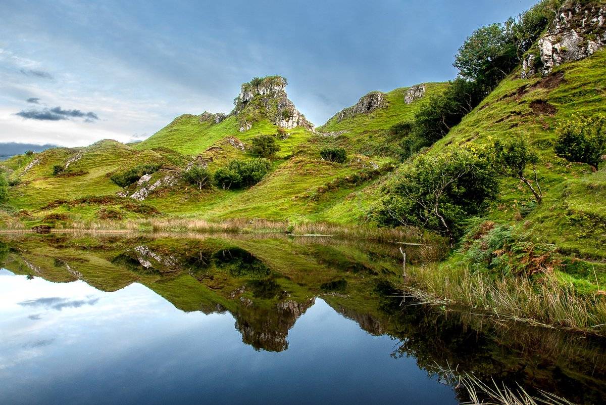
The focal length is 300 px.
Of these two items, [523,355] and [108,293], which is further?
[108,293]

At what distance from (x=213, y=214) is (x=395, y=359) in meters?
70.6

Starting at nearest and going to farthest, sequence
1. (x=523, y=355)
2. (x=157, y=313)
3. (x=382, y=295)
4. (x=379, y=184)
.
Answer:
1. (x=523, y=355)
2. (x=157, y=313)
3. (x=382, y=295)
4. (x=379, y=184)

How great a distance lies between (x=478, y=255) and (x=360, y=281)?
6.52 m

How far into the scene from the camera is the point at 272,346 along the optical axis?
9.60m

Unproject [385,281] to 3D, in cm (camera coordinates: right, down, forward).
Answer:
(497, 477, 1819)

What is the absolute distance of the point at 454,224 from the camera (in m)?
23.0

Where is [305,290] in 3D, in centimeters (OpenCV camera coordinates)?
(15, 474, 1630)

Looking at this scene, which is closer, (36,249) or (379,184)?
(36,249)

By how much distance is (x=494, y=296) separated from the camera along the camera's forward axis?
1186cm

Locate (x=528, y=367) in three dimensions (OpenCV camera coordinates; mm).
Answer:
(5677, 4158, 7609)

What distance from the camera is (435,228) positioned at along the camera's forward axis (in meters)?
24.5

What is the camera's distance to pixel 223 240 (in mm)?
42625

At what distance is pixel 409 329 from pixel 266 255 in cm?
1957

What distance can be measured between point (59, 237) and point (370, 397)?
5075 cm

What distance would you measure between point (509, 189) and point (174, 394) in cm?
3506

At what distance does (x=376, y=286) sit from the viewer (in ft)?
56.1

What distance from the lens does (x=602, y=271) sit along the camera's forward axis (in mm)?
10969

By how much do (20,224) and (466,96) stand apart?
95.8 metres

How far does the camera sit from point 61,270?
20734mm

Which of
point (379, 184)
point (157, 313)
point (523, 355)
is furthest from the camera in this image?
point (379, 184)

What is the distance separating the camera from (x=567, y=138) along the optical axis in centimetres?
2272

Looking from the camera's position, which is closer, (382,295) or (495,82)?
(382,295)
